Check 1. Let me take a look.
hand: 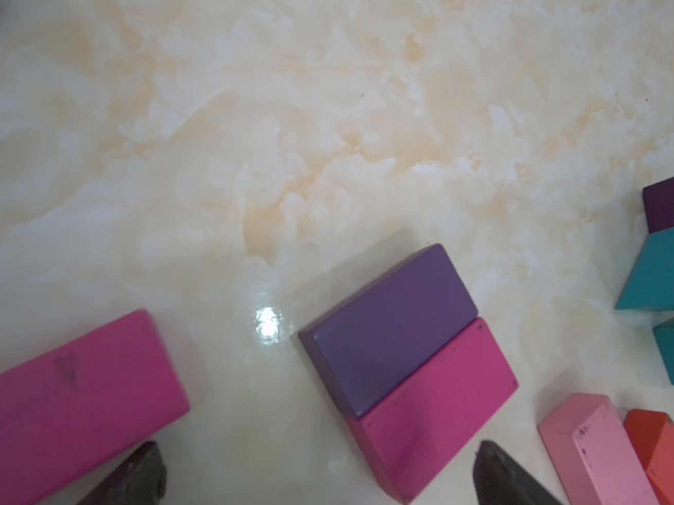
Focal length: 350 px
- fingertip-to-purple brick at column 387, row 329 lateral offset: Right by 2.2 cm.
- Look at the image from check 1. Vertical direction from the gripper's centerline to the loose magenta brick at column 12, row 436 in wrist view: Up.
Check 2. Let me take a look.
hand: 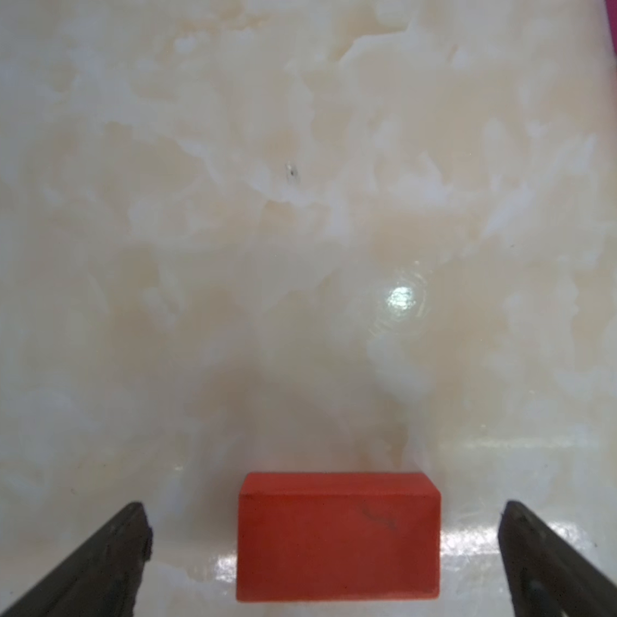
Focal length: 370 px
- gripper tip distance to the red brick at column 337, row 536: 1.5 cm.
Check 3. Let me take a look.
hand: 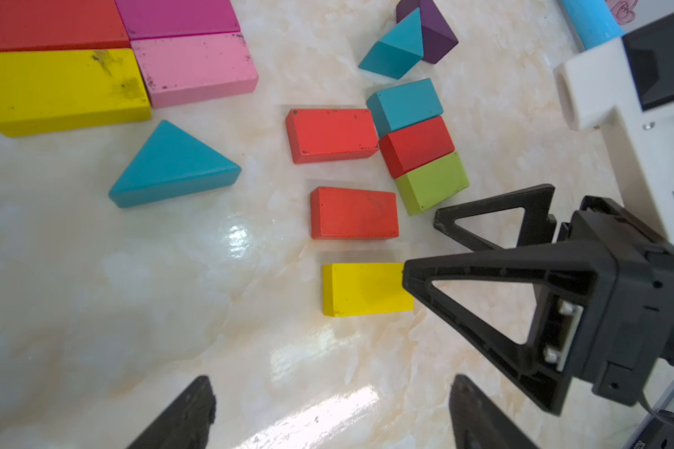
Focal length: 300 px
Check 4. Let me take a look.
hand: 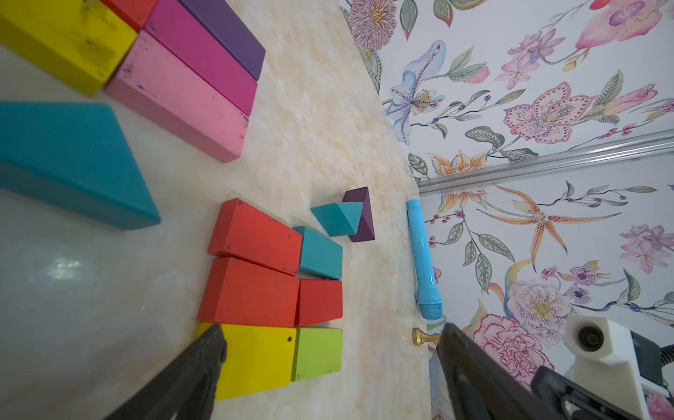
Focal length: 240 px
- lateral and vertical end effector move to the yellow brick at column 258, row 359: Left by 4.1 cm, down by 4.1 cm.
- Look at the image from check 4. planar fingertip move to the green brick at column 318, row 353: Left by 1.2 cm, down by 8.1 cm.
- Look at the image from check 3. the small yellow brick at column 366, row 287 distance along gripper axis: 8.9 cm.
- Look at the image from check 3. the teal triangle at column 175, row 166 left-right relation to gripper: Left.
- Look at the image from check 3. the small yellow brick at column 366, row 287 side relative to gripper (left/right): Right.
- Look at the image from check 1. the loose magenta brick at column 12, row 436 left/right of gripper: Left.
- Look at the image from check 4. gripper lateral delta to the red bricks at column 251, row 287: Left by 4.6 cm.
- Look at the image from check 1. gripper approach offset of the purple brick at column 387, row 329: 3.0 cm.
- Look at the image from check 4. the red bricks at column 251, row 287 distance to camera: 13.2 cm.
